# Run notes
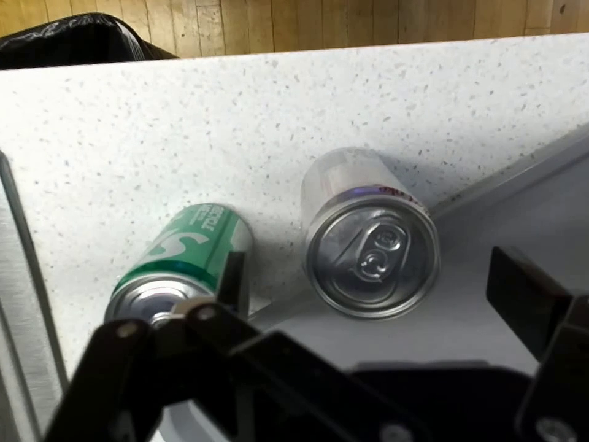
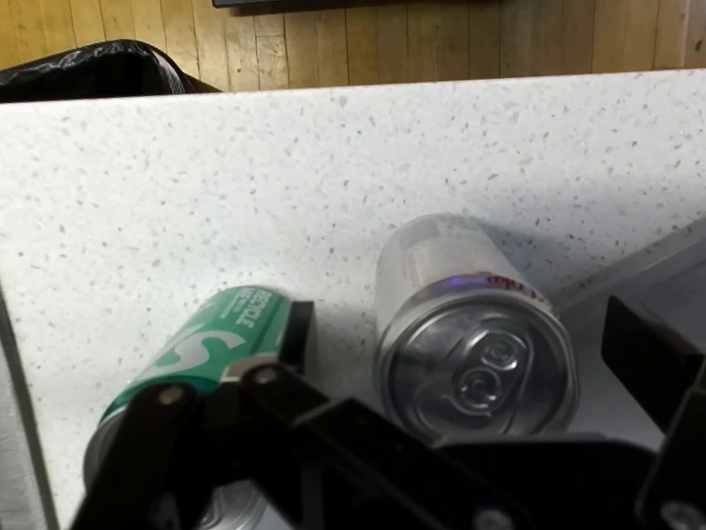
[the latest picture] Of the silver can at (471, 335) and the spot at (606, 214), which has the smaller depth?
The silver can at (471, 335).
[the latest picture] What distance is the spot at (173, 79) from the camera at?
Roughly 56.2 centimeters.
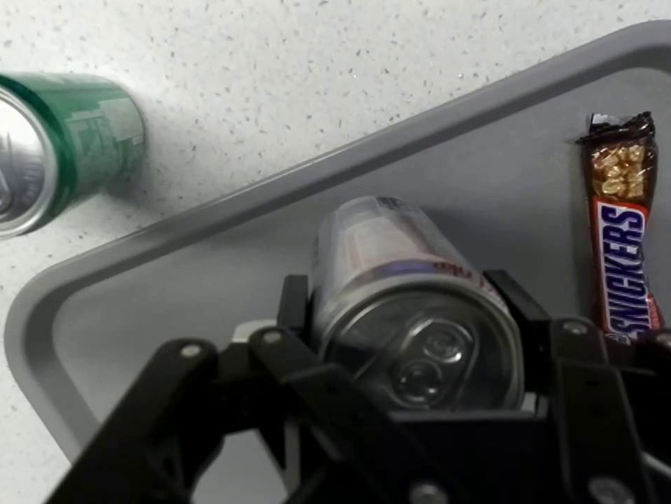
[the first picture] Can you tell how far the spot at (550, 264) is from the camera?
Roughly 28.9 centimeters.
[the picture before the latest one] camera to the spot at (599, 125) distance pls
Roughly 22.4 centimeters.
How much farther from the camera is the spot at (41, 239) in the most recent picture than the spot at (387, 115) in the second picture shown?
4.6 centimeters.
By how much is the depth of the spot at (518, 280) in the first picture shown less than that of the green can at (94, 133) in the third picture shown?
4.4 centimeters.
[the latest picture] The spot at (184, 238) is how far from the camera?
Roughly 26.9 centimeters.
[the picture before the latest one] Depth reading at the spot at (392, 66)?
Roughly 103.1 centimeters.
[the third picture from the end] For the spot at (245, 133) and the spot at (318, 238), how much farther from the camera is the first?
Roughly 8.9 centimeters.
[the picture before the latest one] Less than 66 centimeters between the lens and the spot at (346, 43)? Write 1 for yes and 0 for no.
0
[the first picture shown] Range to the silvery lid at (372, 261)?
Roughly 17.7 centimeters.
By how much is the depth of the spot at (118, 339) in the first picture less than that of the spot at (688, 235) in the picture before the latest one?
13.3 centimeters.
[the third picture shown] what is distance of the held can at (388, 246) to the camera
Roughly 15.8 centimeters.
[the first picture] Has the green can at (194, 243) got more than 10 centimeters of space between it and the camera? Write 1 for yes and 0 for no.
1
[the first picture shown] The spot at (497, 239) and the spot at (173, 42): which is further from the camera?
The spot at (173, 42).
